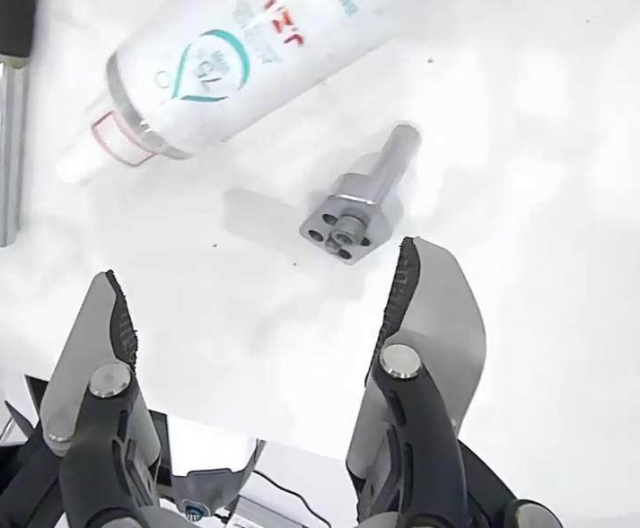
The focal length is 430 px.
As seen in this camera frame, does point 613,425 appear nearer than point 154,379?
Yes

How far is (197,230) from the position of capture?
18.2cm

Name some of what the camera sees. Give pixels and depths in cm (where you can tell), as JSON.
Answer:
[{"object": "small metal fitting", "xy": [358, 199], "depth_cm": 13.6}, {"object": "white tube", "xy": [277, 14], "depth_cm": 10.0}, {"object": "black band", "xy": [6, 0]}]

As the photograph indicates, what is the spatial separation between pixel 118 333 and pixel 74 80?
114 millimetres

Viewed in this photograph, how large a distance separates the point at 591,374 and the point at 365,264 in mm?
106

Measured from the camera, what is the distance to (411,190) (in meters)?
0.157

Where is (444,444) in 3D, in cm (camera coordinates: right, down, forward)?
(2.1, 3.2, 7.6)

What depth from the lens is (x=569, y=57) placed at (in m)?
0.127

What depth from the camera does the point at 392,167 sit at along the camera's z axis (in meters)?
0.139

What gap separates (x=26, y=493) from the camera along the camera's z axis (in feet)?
0.238

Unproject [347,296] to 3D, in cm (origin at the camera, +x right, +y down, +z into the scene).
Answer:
(1.0, 1.5, 18.5)

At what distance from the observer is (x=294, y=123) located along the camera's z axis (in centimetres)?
15.2

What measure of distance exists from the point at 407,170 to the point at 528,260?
0.057 meters

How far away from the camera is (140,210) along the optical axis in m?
0.182

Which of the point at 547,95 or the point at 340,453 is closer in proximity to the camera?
the point at 547,95

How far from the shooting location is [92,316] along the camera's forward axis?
0.104 meters

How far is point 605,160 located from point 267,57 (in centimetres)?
11.2

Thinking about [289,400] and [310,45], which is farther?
[289,400]
